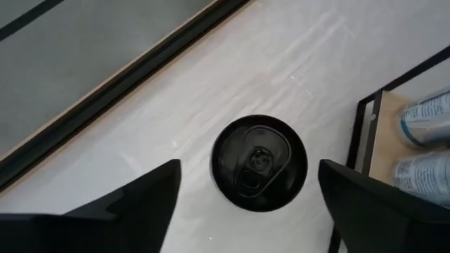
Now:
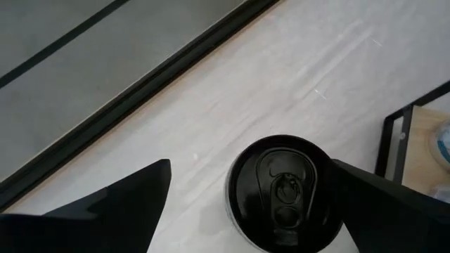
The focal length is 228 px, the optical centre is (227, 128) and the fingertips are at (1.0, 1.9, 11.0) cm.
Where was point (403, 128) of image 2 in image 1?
[373, 111]
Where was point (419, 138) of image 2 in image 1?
[386, 119]
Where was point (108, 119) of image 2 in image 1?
[97, 106]
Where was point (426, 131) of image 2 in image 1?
[392, 113]
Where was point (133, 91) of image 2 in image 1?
[122, 78]
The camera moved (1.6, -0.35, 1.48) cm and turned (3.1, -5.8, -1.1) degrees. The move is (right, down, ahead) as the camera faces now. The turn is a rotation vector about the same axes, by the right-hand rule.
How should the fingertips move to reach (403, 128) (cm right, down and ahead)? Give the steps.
Same point in image 1: (373, 111)
Lens distortion: small
Corrected for the turn = (373, 111) rotated by (-3.1, 5.8, 1.1) degrees = (408, 126)
Disparity in x = 408 - 403 = 5 px, too small to triangulate
Depth ≈ 22.3 cm
Right of the camera ≈ 17.4 cm
Down from the camera ≈ 0.0 cm
Offset = (right, down, depth) - fingertips = (17.4, 0.0, 22.3) - (1.0, 1.9, 11.0) = (16.4, -1.9, 11.3) cm
Would the fingertips close on that exact spot? no
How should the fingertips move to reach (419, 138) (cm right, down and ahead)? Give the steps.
Same point in image 1: (386, 119)
Lens distortion: small
Corrected for the turn = (386, 119) rotated by (-3.1, 5.8, 1.1) degrees = (423, 135)
Disparity in x = 423 - 419 = 4 px, too small to triangulate
Depth ≈ 21.0 cm
Right of the camera ≈ 17.9 cm
Down from the camera ≈ 0.9 cm
Offset = (right, down, depth) - fingertips = (17.9, 0.9, 21.0) - (1.0, 1.9, 11.0) = (16.9, -1.0, 10.0) cm
Would the fingertips close on that exact spot? no
